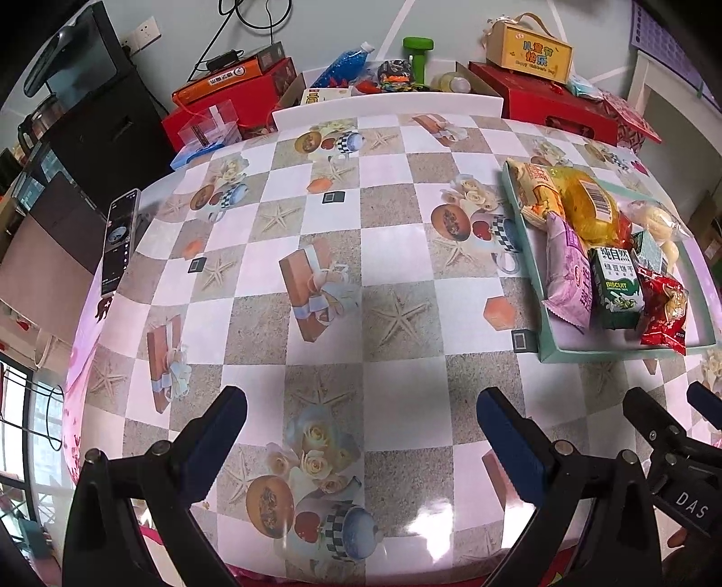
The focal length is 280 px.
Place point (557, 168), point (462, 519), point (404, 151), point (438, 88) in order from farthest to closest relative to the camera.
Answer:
point (438, 88)
point (404, 151)
point (557, 168)
point (462, 519)

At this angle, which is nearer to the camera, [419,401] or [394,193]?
[419,401]

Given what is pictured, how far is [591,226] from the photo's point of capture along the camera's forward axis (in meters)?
0.180

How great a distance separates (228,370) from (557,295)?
27.3cm

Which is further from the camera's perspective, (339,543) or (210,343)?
(210,343)

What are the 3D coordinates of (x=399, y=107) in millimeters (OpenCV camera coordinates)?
(66, -338, 369)

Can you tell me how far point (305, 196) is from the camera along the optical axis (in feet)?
0.996

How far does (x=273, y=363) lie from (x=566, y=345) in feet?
0.811

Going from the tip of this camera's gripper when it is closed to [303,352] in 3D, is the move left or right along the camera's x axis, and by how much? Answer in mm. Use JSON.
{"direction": "left", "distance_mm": 45}

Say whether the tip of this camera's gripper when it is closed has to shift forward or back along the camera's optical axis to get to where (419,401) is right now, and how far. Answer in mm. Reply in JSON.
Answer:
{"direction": "forward", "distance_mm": 59}

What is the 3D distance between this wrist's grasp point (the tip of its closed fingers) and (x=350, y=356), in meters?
0.082

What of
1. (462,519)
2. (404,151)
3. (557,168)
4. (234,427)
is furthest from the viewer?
(404,151)

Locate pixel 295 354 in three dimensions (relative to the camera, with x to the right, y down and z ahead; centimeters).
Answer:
(-5.2, 3.5, 21.8)

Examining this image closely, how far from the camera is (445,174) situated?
0.968 feet

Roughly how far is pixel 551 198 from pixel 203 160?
513mm

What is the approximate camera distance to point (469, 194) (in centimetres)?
27.6

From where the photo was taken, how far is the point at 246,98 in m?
0.426

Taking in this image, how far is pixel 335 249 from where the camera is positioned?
0.853 feet

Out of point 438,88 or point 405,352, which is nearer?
point 405,352

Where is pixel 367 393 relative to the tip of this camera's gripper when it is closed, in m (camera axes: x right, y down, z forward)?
(0.006, 0.026, 0.067)

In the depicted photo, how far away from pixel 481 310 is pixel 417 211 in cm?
12.4

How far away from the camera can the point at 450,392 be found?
18.9cm

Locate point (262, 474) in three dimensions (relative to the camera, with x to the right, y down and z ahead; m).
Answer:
(-0.074, 0.126, 0.177)

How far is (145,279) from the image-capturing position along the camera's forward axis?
0.271 metres

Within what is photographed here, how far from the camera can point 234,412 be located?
0.093 metres

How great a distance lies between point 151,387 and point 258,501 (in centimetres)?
16.1

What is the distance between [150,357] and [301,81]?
0.703 m
